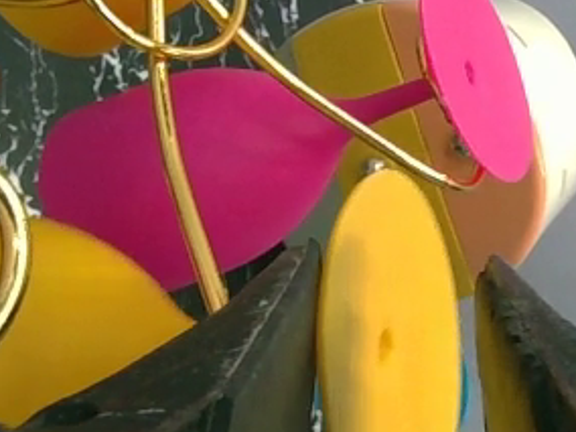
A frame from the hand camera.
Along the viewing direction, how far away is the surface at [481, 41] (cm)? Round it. 26 centimetres
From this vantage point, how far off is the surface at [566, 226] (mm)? 825 millimetres
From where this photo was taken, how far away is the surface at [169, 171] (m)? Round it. 0.16 metres
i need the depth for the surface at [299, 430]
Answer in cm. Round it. 13 centimetres
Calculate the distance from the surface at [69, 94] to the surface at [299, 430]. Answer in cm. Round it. 46 centimetres
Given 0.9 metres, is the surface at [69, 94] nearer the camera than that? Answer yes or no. yes
